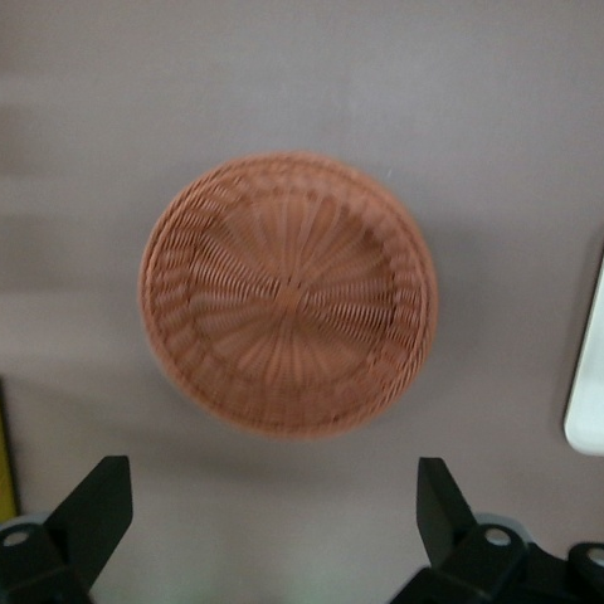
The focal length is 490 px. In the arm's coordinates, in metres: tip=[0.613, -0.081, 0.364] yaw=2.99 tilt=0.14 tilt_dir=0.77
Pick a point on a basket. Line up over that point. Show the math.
Basket: at (288, 293)
Spot straight below the gripper: (328, 265)
Gap right in the image ≈ -0.043 m
Gap up in the image ≈ -0.032 m
Image right, in the arm's axes = (cos(yaw), sin(yaw)) = (cos(2.99), sin(2.99)) = (-0.989, 0.151)
Image up, in the arm's axes = (-sin(yaw), cos(yaw)) = (-0.151, -0.989)
Move = gap right × image right + gap up × image up = -0.043 × (-0.989, 0.151) + (-0.032) × (-0.151, -0.989) = (0.047, 0.025) m
Goal = tip + move = (0.613, -0.081) + (0.047, 0.025) = (0.660, -0.056) m
Length of the move = √(0.047² + 0.025²) = 0.053 m
Lined up before the move (within 0.02 m)? 0.053 ≥ 0.02, so no
